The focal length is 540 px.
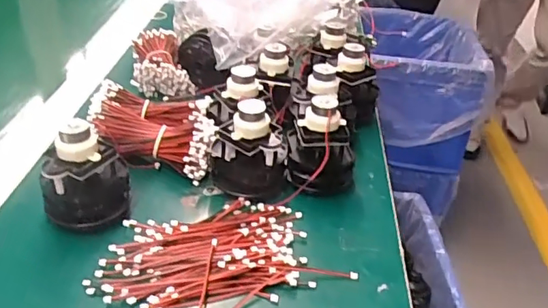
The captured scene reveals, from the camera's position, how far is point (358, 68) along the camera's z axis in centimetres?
60.6

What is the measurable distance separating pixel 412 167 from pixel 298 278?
1.011 m

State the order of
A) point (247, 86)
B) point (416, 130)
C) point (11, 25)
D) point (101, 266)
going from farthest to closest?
1. point (11, 25)
2. point (416, 130)
3. point (247, 86)
4. point (101, 266)

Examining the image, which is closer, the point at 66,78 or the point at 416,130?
the point at 416,130

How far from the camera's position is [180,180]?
1.665 ft

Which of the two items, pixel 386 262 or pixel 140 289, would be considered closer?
pixel 140 289

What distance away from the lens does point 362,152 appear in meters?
0.590

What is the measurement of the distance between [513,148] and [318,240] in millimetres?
1855

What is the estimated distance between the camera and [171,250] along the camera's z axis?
0.416 metres

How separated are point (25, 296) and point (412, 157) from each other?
1096 mm

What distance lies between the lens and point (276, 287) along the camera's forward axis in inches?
15.86

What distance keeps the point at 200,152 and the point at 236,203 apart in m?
0.059

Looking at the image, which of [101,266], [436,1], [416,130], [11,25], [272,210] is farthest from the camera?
[436,1]

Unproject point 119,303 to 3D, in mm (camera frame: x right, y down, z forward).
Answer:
(-109, 106, 382)

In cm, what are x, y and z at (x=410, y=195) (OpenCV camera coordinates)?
(32.2, 9.9, 127.4)

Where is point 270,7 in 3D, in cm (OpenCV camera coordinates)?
(-0.4, -18.2, 67.2)

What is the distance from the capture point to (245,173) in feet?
1.578

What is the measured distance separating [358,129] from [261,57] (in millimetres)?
137

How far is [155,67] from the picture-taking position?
0.626m

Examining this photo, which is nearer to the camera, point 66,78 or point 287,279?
point 287,279

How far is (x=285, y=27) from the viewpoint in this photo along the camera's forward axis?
685 mm

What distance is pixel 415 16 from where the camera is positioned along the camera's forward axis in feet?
5.331

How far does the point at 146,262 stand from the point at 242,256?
0.240 feet
